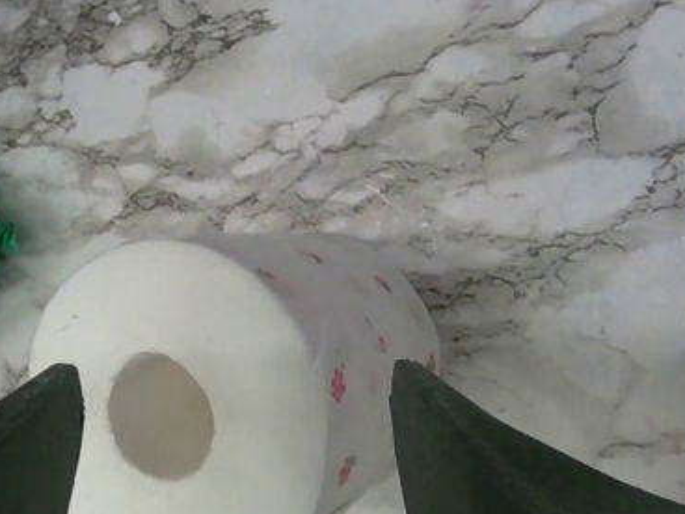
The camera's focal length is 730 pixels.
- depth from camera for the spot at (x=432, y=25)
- ~11.7 inches
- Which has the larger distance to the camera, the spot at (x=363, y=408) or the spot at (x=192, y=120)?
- the spot at (x=192, y=120)
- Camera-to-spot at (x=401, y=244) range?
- ~12.0 inches
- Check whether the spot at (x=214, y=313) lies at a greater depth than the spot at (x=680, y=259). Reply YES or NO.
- NO
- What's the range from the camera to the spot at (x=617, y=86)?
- ~10.7 inches
